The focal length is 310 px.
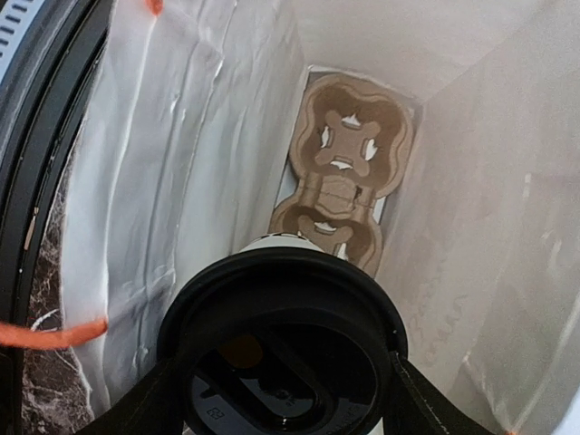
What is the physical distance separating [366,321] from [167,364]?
0.060 metres

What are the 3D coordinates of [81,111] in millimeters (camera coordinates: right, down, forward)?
(-169, -89, 214)

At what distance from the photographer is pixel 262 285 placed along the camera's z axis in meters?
0.088

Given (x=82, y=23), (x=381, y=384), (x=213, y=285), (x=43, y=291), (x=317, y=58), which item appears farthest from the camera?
(x=317, y=58)

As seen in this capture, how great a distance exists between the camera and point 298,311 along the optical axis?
7.9cm

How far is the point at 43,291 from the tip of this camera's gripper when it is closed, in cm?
26.3

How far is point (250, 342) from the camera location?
0.286 ft

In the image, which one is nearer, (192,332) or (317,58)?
(192,332)

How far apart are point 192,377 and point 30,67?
10.71 inches

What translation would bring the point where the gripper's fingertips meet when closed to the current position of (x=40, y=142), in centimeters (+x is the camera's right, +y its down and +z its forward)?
(-20.4, -11.6, 10.9)

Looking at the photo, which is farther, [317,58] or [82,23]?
[317,58]

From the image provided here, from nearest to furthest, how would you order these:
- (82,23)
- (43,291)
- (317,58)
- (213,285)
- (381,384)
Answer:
1. (381,384)
2. (213,285)
3. (82,23)
4. (43,291)
5. (317,58)

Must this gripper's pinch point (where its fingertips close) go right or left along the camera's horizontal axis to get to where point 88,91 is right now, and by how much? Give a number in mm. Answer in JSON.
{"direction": "left", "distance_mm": 163}

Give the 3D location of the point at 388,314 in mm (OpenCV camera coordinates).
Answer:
(33, 30, 89)

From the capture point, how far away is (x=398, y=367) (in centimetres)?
8.0

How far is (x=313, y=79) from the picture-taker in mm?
296

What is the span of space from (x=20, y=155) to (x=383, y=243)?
1.189 feet

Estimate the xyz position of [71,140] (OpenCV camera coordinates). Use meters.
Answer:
(-0.178, -0.066, 0.216)

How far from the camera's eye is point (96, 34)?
20.1 centimetres

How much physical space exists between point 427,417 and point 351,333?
0.102 feet

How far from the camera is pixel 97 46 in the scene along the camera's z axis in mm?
204

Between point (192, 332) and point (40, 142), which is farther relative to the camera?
point (40, 142)

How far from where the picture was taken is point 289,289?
0.086 meters

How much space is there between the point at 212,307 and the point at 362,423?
0.208 feet

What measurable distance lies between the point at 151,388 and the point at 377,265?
0.289 m

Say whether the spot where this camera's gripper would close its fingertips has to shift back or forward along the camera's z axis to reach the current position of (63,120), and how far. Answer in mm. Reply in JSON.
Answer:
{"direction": "forward", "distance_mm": 115}

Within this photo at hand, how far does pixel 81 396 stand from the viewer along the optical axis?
0.262 meters
